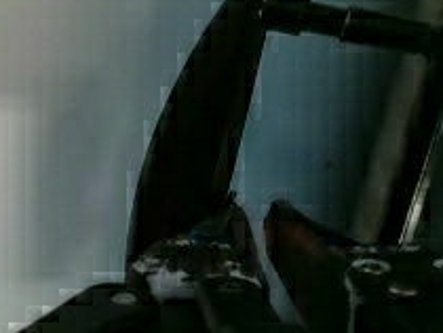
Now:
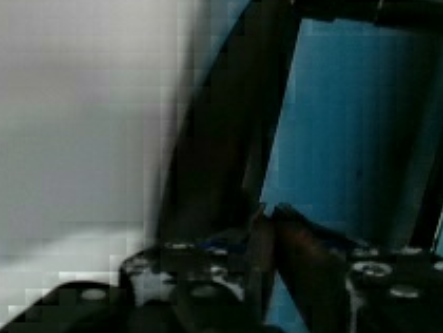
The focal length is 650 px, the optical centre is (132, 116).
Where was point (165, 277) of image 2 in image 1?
on the gripper
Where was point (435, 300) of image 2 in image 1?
on the gripper
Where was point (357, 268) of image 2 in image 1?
on the gripper
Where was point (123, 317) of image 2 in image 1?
on the gripper
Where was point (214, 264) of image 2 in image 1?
on the gripper
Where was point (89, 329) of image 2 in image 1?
on the gripper
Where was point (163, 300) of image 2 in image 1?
on the gripper
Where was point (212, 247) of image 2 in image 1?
on the gripper
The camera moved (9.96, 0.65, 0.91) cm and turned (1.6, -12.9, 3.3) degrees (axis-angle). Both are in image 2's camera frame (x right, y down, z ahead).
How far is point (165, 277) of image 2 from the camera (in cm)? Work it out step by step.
In image 1: it moves with the camera, so can't triangulate
Depth by eye ~ 11.8 cm
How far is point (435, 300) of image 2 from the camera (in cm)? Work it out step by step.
In image 1: it moves with the camera, so can't triangulate
Depth by eye ~ 11.0 cm
